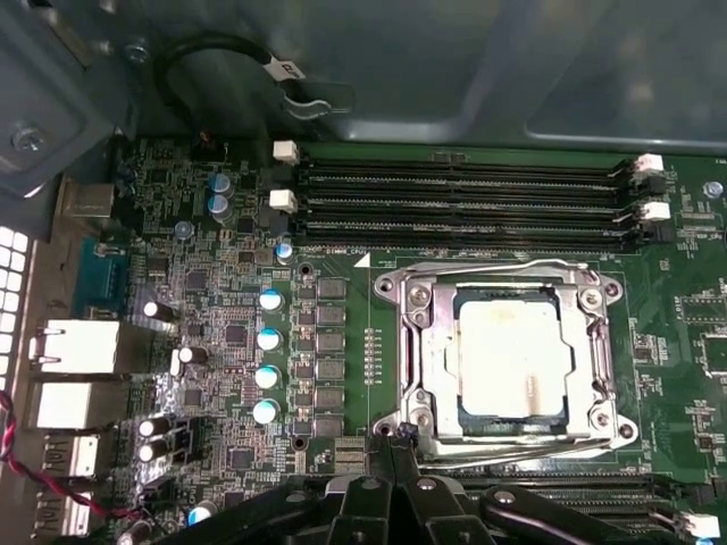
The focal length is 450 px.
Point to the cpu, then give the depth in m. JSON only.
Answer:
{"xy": [508, 355], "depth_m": 0.172}

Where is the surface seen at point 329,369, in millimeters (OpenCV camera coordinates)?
(-12, 34, 170)

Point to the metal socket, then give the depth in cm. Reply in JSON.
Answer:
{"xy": [411, 342], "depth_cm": 17.5}

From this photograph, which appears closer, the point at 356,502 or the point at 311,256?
the point at 356,502

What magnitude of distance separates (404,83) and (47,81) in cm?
11.0

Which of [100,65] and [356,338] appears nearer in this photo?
[100,65]

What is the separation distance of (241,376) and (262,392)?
10mm

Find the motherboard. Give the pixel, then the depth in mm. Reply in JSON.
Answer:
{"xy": [228, 285], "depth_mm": 180}

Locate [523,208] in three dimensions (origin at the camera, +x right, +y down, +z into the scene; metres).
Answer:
(0.069, -0.030, 0.192)

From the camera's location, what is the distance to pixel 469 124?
186mm

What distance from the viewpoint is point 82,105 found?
125 mm

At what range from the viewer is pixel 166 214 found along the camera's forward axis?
0.608ft

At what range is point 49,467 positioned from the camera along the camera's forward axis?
0.491 ft

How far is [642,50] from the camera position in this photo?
0.465 feet

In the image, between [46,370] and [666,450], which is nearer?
[46,370]

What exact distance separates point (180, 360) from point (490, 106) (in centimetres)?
15.2

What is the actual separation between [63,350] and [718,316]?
25.1cm

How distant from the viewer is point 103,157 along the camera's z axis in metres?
0.182

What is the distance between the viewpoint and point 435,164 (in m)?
0.191

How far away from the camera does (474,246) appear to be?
0.186 m
